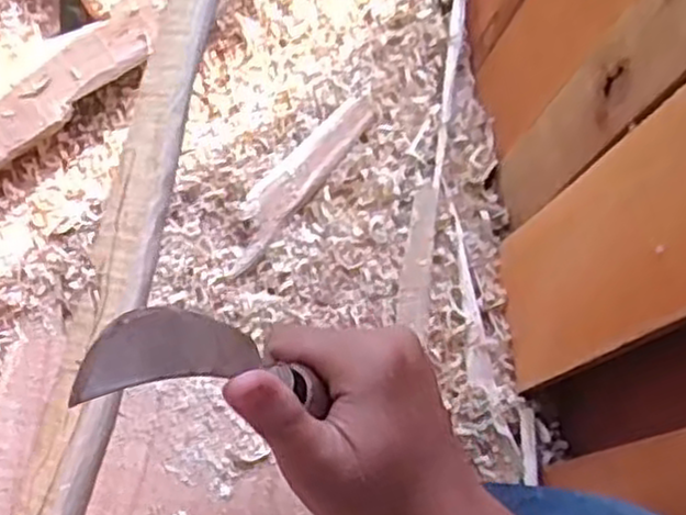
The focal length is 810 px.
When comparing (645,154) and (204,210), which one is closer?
(645,154)

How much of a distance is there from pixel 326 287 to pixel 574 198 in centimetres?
17.5

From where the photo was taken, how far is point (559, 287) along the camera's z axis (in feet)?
1.851

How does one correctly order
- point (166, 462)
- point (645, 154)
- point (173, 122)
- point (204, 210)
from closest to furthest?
1. point (173, 122)
2. point (166, 462)
3. point (645, 154)
4. point (204, 210)

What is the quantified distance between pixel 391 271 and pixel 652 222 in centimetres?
19.7

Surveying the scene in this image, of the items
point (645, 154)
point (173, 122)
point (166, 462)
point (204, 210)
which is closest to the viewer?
point (173, 122)

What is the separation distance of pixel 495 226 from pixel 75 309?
0.325 m

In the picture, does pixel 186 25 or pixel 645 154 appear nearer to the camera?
pixel 186 25

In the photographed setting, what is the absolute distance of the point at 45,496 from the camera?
248 mm

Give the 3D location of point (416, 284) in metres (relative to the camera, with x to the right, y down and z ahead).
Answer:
(0.049, 0.023, 0.621)

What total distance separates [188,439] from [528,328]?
0.951 feet

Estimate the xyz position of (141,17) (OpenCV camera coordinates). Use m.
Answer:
(-0.161, -0.186, 0.647)

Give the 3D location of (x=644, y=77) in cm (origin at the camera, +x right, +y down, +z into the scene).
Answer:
(15.6, -9.2, 50.6)

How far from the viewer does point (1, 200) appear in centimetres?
60.2

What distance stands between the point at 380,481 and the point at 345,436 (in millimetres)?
21

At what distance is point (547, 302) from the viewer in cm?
57.6

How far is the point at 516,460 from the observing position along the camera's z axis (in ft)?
1.946

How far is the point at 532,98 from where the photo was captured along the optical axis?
0.624 meters

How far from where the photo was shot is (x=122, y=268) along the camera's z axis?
0.263 metres

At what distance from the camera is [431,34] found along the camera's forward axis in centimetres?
72.5

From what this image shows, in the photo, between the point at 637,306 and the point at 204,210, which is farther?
the point at 204,210

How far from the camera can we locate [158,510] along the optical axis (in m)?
0.370

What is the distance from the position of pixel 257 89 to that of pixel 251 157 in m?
0.061
